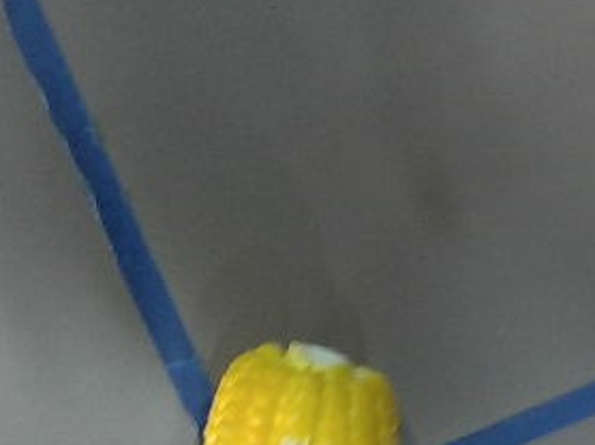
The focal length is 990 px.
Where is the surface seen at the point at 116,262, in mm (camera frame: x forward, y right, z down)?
(285, -51, 11)

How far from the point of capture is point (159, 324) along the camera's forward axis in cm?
28.6

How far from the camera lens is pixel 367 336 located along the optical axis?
0.290 metres

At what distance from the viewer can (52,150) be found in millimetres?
283

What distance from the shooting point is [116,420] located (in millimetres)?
286

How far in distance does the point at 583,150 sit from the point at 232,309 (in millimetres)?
113

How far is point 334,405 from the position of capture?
24.4 centimetres

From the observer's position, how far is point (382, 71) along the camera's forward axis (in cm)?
28.7

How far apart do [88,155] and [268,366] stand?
0.264ft

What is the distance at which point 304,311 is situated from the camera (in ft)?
0.946

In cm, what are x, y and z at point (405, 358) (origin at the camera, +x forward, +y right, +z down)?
(29.1, 3.2, 4.0)

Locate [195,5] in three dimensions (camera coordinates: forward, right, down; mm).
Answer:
(284, -28, -60)

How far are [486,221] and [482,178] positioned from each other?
0.041 feet

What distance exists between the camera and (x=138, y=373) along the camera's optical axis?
0.939ft

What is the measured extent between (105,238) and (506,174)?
0.117 m

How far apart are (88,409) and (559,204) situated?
150 mm

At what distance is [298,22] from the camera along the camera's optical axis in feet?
0.937
